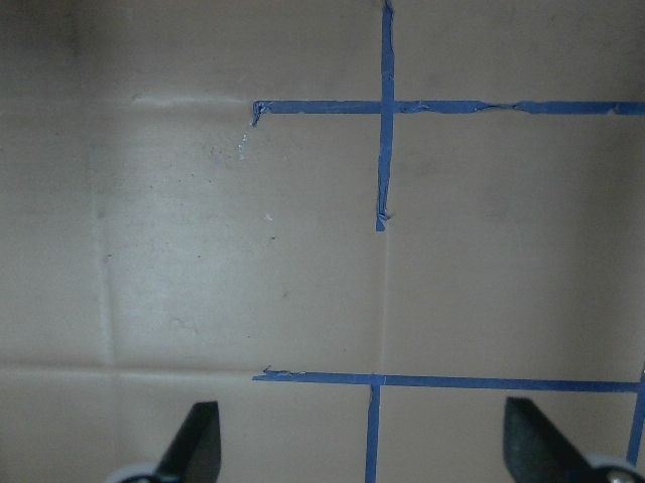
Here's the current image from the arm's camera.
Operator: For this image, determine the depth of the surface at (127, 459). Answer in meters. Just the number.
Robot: 0.462
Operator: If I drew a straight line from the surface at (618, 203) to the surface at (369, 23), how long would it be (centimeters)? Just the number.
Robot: 24.9
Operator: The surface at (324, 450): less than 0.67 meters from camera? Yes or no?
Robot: yes
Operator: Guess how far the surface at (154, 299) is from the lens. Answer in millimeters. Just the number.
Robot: 424
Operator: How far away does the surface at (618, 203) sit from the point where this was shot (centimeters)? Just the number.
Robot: 38.4
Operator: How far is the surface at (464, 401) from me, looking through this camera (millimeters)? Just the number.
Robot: 429
